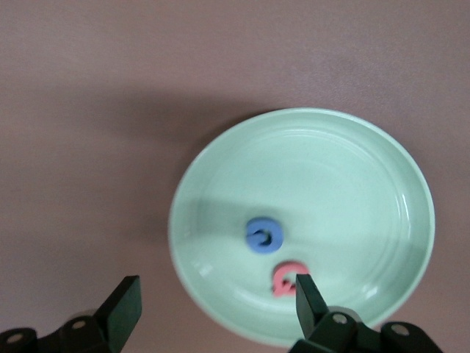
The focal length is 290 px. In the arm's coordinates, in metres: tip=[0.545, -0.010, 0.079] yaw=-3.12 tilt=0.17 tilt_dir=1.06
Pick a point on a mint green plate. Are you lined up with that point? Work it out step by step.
Mint green plate: at (382, 161)
Going straight down, the gripper lands at: (230, 224)
Offset right in the picture ~ 0.114 m
Offset up in the picture ~ 0.057 m
Picture right, in the arm's axes = (cos(yaw), sin(yaw)) = (cos(-3.12), sin(-3.12)) = (-1.000, -0.022)
Picture up, in the arm's axes = (-sin(yaw), cos(yaw)) = (0.022, -1.000)
Move = offset right * picture right + offset up * picture up = 0.114 * (-1.000, -0.022) + 0.057 * (0.022, -1.000) = (-0.113, -0.060) m
Target = tip + move = (0.545, -0.010) + (-0.113, -0.060) = (0.432, -0.070) m
Distance to move = sqrt((-0.113)**2 + (-0.060)**2) = 0.128 m
Lined up (within 0.02 m)? 0.128 >= 0.02, so no
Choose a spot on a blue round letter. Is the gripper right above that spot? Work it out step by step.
Blue round letter: at (263, 234)
Going straight down, the gripper lands at: (230, 224)
Offset right in the picture ~ 0.027 m
Offset up in the picture ~ -0.007 m
Picture right, in the arm's axes = (cos(yaw), sin(yaw)) = (cos(-3.12), sin(-3.12)) = (-1.000, -0.022)
Picture up, in the arm's axes = (-sin(yaw), cos(yaw)) = (0.022, -1.000)
Move = offset right * picture right + offset up * picture up = 0.027 * (-1.000, -0.022) + (-0.007) * (0.022, -1.000) = (-0.027, 0.006) m
Target = tip + move = (0.545, -0.010) + (-0.027, 0.006) = (0.518, -0.004) m
Distance to move = sqrt((-0.027)**2 + 0.006**2) = 0.028 m
Lined up (within 0.02 m)? 0.028 >= 0.02, so no
